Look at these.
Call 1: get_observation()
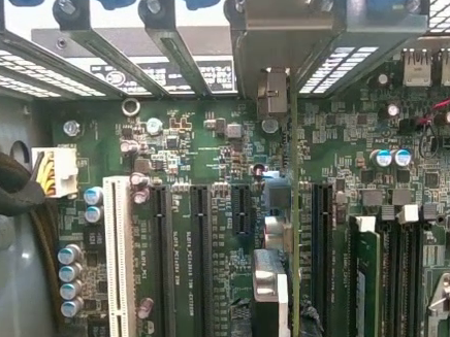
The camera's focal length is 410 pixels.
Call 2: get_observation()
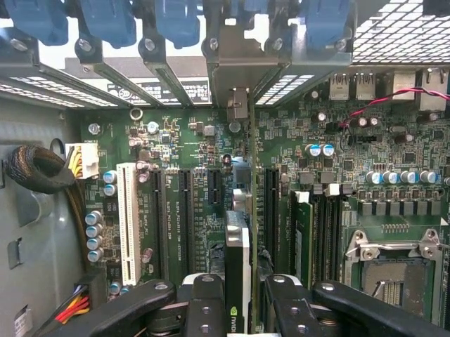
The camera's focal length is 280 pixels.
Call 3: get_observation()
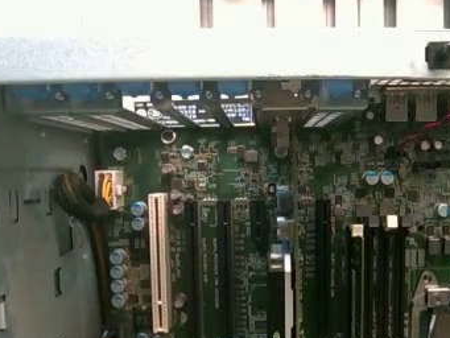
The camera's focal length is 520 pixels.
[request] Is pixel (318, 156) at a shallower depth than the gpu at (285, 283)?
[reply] No
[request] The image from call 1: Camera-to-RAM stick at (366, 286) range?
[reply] 18.4 cm
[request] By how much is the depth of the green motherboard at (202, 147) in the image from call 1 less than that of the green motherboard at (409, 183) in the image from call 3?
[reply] 11.1 cm
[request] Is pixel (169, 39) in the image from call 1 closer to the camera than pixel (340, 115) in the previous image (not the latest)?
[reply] Yes
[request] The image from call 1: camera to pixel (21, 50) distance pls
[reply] 11.9 cm
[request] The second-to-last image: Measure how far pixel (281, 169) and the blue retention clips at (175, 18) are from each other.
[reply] 14.4 cm
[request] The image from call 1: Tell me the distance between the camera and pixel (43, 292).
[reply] 20.8 cm
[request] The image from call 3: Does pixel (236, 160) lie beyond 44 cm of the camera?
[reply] No
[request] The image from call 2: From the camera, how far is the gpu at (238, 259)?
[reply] 13.4 cm
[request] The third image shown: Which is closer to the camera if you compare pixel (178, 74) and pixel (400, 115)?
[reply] Pixel (178, 74)
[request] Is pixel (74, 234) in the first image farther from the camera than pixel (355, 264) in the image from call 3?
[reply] No
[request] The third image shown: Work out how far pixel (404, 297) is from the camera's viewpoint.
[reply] 31.7 cm
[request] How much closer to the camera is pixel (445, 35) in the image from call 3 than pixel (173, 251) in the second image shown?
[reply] 3.2 cm
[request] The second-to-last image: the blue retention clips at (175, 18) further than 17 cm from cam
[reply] No
